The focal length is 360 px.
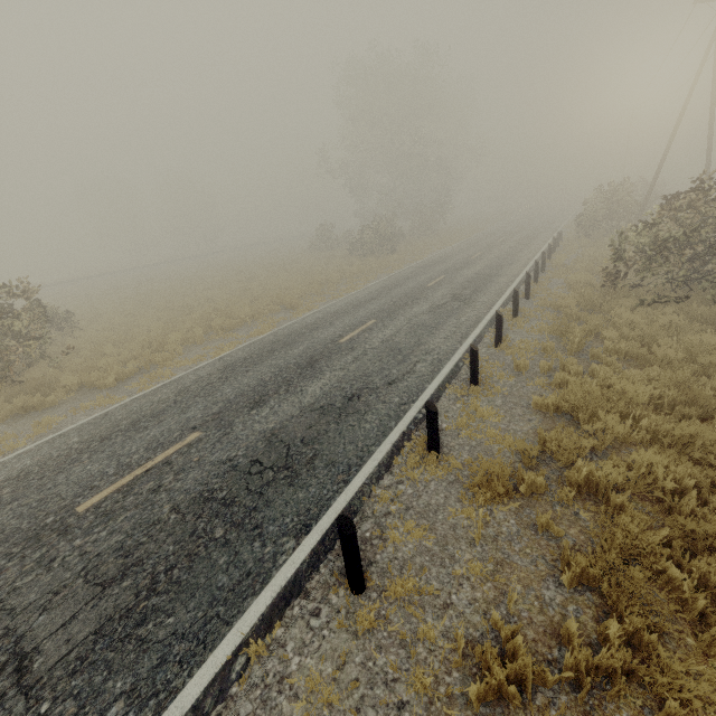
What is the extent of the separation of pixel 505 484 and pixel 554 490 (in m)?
0.77

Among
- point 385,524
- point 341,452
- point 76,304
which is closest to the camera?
point 385,524

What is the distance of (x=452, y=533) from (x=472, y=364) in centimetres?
398

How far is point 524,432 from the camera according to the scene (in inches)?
255

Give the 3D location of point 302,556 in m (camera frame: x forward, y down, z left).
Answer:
(4.50, 2.50, 0.70)

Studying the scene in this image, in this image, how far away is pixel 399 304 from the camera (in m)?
14.4

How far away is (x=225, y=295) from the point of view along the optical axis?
810 inches

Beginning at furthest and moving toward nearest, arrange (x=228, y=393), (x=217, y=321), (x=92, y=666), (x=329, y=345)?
1. (x=217, y=321)
2. (x=329, y=345)
3. (x=228, y=393)
4. (x=92, y=666)

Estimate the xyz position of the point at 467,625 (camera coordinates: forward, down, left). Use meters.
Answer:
(3.70, 2.77, -1.13)

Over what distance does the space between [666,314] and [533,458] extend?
7.97m

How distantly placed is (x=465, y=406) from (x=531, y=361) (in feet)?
9.04

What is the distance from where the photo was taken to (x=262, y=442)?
671 centimetres

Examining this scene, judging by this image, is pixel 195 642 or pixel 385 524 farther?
pixel 385 524

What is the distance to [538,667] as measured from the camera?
3055mm

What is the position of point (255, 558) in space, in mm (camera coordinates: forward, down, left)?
(4516, 2533, 1291)

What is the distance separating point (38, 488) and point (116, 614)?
3693 millimetres

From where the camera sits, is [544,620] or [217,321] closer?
[544,620]

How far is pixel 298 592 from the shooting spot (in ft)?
13.7

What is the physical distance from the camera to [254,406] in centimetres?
800

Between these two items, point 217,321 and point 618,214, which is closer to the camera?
point 217,321
